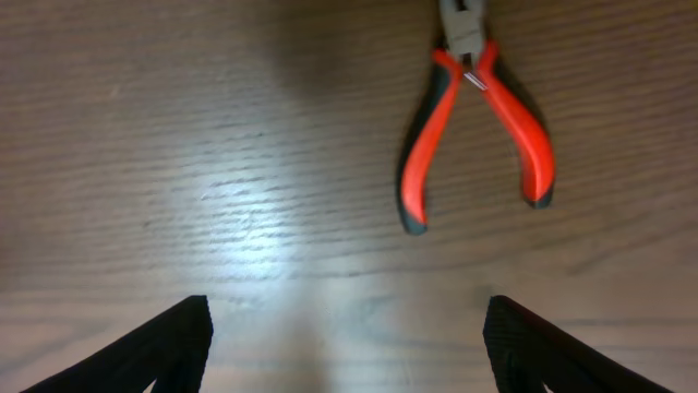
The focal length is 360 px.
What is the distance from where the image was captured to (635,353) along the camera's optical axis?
0.228m

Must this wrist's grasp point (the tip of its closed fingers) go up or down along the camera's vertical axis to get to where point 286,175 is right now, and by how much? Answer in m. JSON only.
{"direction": "up", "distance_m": 0.044}

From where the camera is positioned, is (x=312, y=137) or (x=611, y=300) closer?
(x=312, y=137)

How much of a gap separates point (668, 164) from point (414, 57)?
0.446 ft

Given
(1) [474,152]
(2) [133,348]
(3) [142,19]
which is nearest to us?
(2) [133,348]

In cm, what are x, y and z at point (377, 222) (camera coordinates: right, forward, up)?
(1.6, 17.7, -1.4)

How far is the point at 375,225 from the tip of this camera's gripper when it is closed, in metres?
0.086

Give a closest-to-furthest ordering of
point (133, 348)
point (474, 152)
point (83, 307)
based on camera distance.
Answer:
1. point (133, 348)
2. point (474, 152)
3. point (83, 307)

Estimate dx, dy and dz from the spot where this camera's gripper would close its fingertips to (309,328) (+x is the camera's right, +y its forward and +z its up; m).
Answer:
(-0.021, 0.112, -0.043)

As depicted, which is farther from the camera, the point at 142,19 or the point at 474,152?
the point at 474,152

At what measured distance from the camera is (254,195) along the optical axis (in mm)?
168

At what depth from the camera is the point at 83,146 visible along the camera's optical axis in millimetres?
154

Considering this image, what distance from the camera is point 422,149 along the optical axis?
0.482 ft

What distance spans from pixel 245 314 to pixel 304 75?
0.443ft

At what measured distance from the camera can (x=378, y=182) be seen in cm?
16.7

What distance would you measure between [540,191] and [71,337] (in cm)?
26.3

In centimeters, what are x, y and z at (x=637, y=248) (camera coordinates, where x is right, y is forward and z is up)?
(15.8, 19.0, -2.9)

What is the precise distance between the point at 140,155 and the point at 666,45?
0.228 meters

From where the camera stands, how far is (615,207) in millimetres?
178

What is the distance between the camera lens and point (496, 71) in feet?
0.481

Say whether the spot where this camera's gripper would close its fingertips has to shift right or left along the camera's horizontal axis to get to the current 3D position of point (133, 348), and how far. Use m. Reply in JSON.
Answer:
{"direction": "left", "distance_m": 0.039}

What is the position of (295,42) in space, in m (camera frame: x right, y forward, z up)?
(-0.020, 0.139, 0.060)

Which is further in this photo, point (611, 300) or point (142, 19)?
point (611, 300)

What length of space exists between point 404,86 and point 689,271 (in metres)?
0.198

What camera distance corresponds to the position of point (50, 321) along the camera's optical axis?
0.196 metres

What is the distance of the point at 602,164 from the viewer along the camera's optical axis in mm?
167

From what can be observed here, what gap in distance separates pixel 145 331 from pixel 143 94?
11.1 cm
